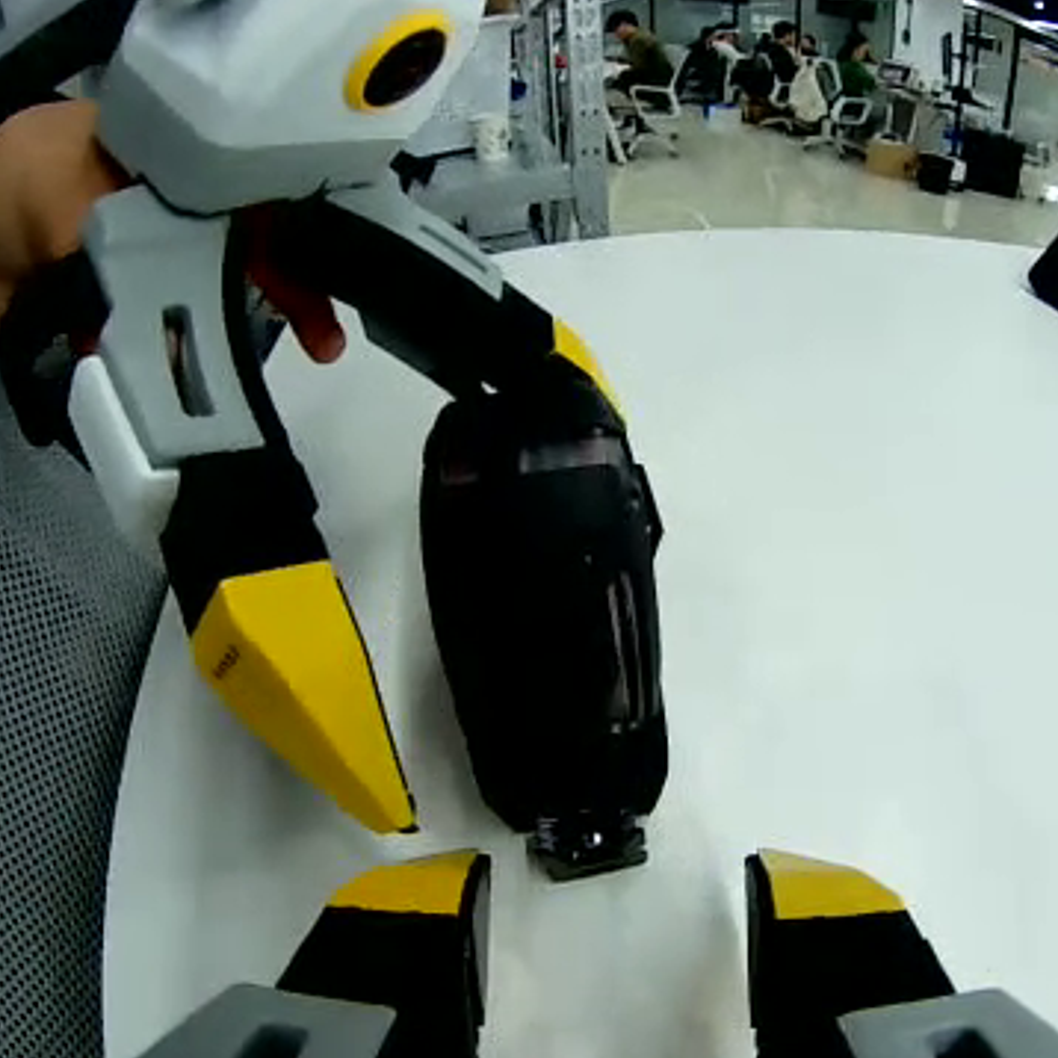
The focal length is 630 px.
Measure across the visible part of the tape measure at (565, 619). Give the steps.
Physical size ≈ 4.5 cm
Edge pixels: (434, 624), (656, 617)
Apparent size = √((656 - 434)² + (624 - 617)²) = 222 px
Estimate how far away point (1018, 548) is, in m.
0.20
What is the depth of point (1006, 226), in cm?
278.9
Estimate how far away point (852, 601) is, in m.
0.19
